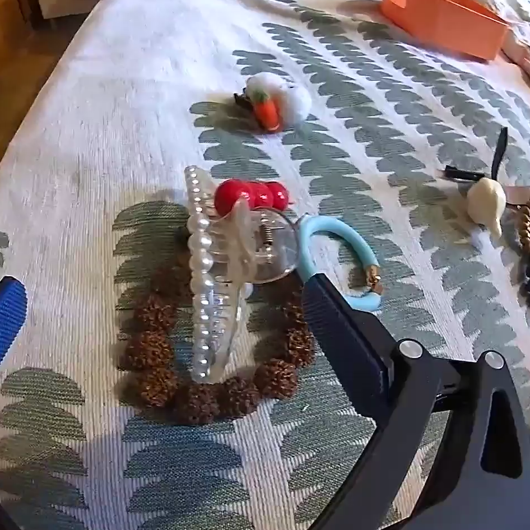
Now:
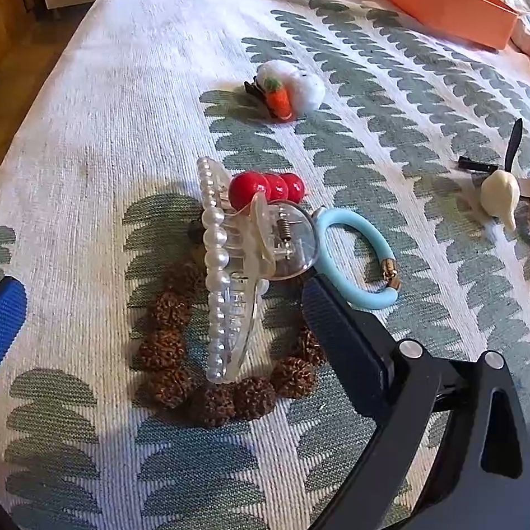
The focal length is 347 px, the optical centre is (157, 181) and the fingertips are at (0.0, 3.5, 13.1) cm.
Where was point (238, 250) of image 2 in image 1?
[223, 255]
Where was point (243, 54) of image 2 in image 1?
[234, 66]
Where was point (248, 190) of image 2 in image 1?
[232, 197]
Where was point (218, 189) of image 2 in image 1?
[204, 196]
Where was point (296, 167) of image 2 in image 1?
[282, 176]
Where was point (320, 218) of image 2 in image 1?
[304, 225]
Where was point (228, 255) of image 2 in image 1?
[212, 259]
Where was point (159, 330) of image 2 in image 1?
[146, 330]
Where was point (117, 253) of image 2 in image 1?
[107, 258]
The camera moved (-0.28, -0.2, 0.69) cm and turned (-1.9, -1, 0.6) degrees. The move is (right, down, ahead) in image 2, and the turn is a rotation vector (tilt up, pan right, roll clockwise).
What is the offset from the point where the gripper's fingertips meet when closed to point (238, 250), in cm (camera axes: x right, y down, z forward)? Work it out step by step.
Same point in image 1: (223, 255)
Lens distortion: too large to triangulate
Estimated depth ≈ 13.4 cm
Right of the camera ≈ 3.2 cm
Down from the camera ≈ 2.8 cm
Offset = (right, down, depth) - fingertips = (3.2, 2.8, 13.4) - (0.0, 3.5, 13.1) = (3.2, -0.7, 0.3) cm
Is that point where the fingertips would close? maybe
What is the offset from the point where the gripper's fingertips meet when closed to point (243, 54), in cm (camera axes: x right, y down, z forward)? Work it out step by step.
Same point in image 1: (234, 66)
Lens distortion: too large to triangulate
Estimated depth ≈ 30.1 cm
Right of the camera ≈ 8.0 cm
Down from the camera ≈ -11.8 cm
Offset = (right, down, depth) - fingertips = (8.0, -11.8, 30.1) - (0.0, 3.5, 13.1) = (8.0, -15.3, 17.0) cm
Is that point where the fingertips would close? no
